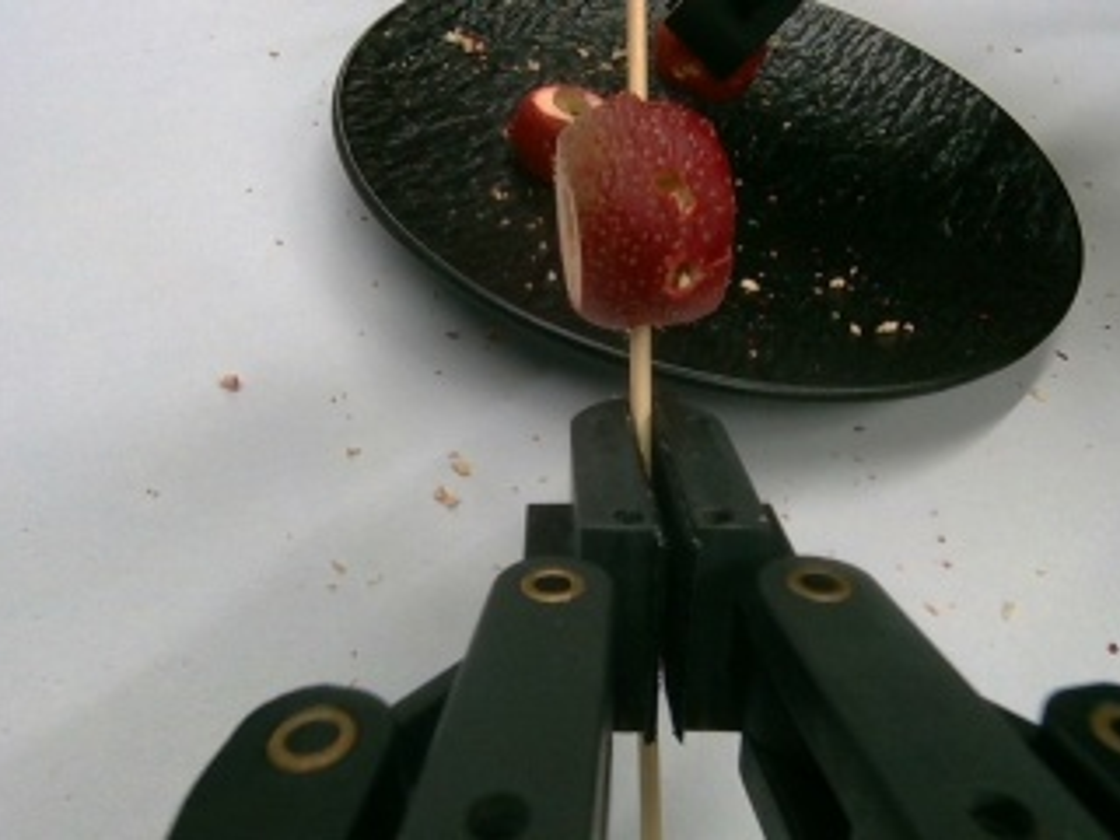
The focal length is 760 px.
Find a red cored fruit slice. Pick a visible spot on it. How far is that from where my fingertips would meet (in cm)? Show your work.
Where the fingertips would meet: at (629, 464), depth ≈ 11.2 cm
Red cored fruit slice: at (645, 187), depth ≈ 7.5 cm
Forward = object depth - fingertip depth = 7.5 - 11.2 = -3.7 cm
Right of the fingertips ≈ -0.2 cm
Down from the fingertips ≈ -3.0 cm
Total distance = √(forward² + right² + down²) = √((-3.7)² + (-0.2)² + (-3.0)²) = 4.8 cm
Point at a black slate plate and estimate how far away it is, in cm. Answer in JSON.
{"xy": [908, 222], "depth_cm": 21.5}
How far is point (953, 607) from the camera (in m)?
0.15
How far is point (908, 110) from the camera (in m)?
0.25
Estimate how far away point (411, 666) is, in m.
0.13
